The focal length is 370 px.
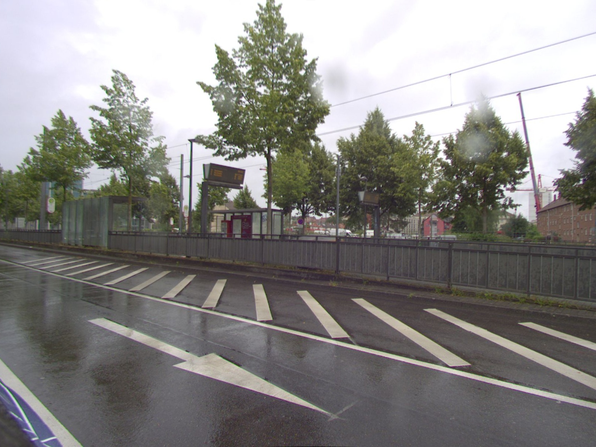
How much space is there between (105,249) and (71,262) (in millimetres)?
1788

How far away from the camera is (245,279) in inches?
420

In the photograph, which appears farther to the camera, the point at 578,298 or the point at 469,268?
the point at 469,268

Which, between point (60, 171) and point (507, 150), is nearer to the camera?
point (60, 171)

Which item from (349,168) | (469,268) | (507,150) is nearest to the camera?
(469,268)

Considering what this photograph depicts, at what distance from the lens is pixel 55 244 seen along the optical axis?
25050 millimetres

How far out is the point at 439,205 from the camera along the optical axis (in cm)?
3154

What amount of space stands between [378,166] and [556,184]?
13168 millimetres

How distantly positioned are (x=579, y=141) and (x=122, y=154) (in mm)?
27661

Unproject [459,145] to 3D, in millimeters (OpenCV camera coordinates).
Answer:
(12451, -5872, 28179)

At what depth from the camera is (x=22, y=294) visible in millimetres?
8937

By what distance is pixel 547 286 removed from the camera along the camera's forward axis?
20.6 ft

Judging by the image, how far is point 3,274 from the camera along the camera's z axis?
12872mm

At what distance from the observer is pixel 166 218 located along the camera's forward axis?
62332mm

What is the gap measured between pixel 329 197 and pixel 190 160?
24.9 metres

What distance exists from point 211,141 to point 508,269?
9.58m

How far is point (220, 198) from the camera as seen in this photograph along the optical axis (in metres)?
32.8

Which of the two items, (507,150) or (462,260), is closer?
(462,260)

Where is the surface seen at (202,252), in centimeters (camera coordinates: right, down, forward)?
(-341, 102, 1342)

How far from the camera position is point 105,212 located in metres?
19.5

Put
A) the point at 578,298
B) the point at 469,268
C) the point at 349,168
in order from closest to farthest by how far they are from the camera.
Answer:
the point at 578,298
the point at 469,268
the point at 349,168

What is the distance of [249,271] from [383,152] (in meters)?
23.7

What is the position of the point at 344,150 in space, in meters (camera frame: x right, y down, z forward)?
(4.40, -6.65, 34.62)
